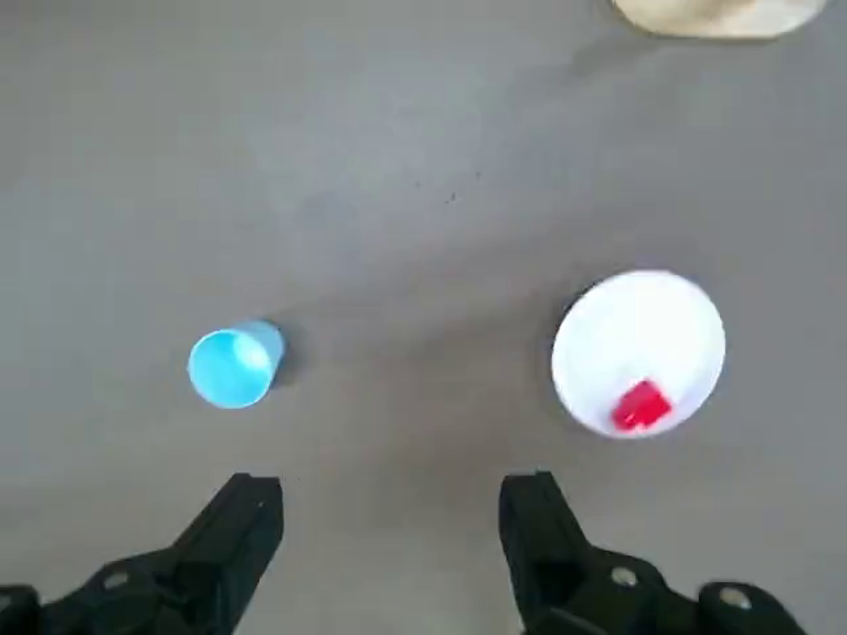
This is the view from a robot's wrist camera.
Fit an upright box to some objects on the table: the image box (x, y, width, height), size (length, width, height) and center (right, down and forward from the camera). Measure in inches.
blue cup: [188, 320, 98, 89], [3.0, 3.0, 3.1], [-7.0, 1.6, 20.3] in

